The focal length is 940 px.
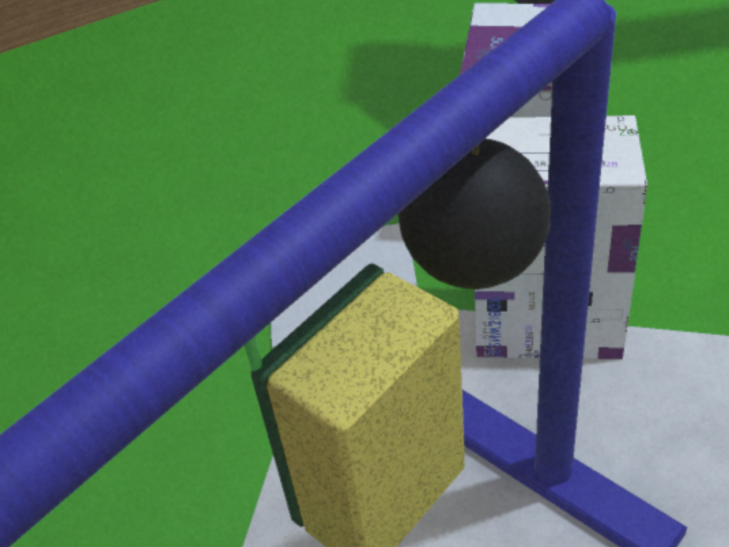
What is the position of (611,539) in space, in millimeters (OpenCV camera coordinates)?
(142, 152, 544)

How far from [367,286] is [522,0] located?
1.601 ft

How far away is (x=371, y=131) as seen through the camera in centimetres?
84.2

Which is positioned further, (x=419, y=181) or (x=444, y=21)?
(x=444, y=21)

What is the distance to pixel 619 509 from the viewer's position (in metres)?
0.548

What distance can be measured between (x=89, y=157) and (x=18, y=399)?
27.1cm

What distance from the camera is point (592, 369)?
0.633m

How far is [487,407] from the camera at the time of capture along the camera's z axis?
0.606m

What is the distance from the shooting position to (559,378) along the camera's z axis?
491 mm

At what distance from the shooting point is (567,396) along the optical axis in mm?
502

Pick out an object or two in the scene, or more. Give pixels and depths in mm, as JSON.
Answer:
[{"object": "ball", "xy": [479, 219], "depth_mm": 322}, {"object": "sponge", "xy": [366, 414], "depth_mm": 272}]

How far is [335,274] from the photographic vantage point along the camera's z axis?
2.348 feet

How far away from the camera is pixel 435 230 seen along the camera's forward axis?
32.8 cm

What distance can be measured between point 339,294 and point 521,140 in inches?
11.56

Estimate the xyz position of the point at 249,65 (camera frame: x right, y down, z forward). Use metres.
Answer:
(-0.115, -0.208, 0.937)

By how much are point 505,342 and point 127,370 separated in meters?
0.428
